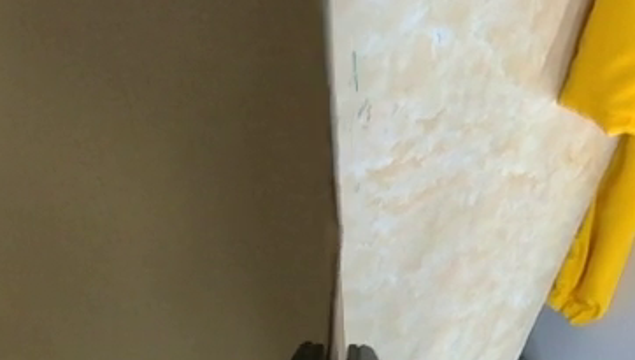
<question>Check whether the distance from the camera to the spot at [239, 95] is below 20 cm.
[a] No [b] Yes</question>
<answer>b</answer>
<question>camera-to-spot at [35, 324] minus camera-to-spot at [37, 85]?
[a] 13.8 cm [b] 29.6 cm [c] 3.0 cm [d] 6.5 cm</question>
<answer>d</answer>
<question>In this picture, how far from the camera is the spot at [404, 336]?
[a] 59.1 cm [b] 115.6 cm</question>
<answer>a</answer>
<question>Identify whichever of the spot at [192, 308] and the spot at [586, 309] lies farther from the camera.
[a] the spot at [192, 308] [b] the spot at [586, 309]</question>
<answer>b</answer>
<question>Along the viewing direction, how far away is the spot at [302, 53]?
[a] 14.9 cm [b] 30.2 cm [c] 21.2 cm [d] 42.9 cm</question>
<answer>a</answer>
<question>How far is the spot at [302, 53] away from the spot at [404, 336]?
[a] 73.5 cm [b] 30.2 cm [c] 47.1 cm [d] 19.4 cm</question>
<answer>c</answer>
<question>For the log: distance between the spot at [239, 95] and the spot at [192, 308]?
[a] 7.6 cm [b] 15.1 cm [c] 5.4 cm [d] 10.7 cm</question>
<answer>a</answer>
